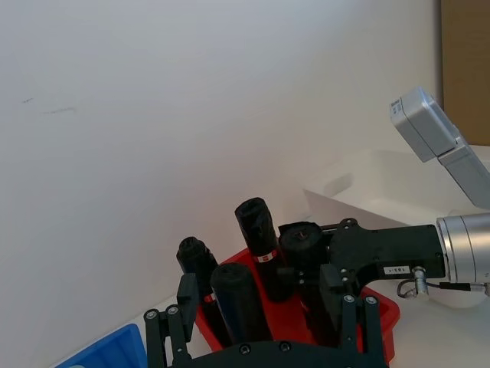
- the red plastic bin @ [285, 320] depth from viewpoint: 42.0 cm
